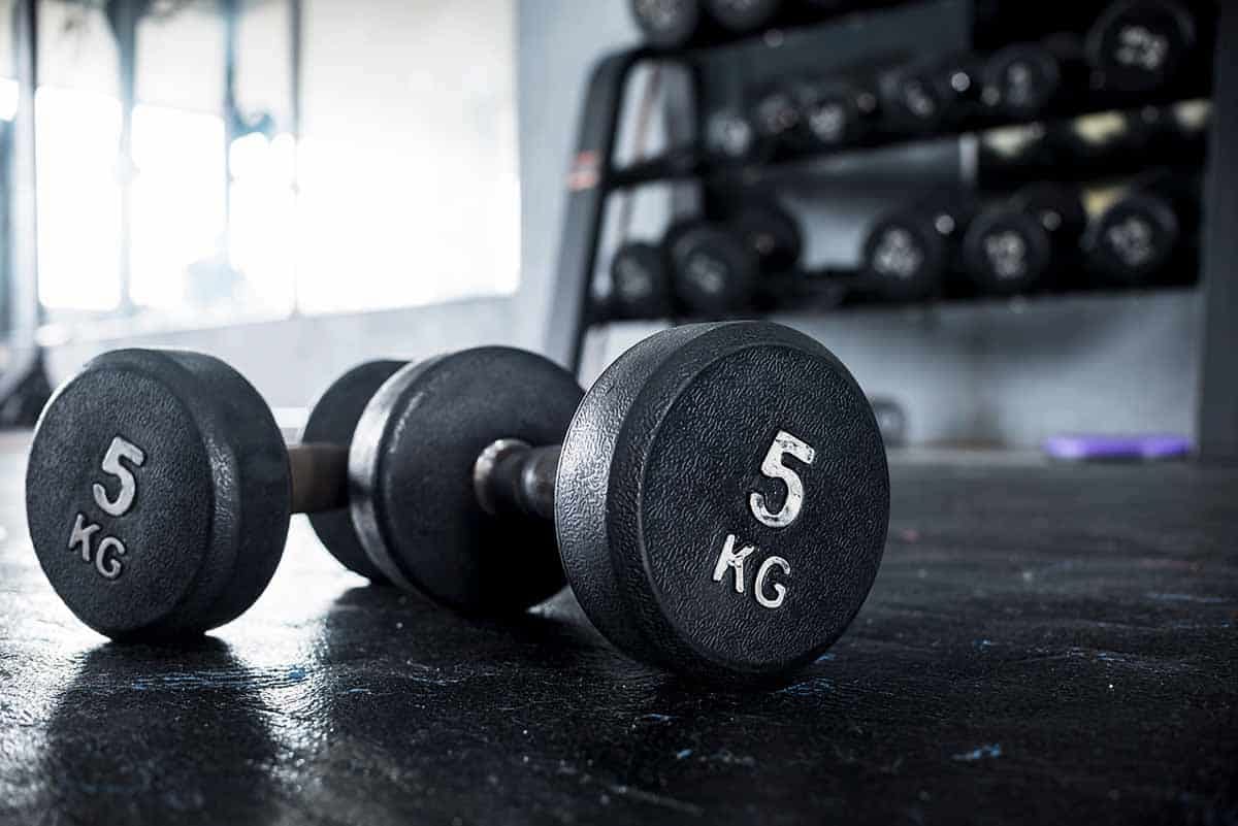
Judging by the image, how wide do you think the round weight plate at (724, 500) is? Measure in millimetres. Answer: 128 mm
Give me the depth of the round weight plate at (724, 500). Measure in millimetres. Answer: 612 mm
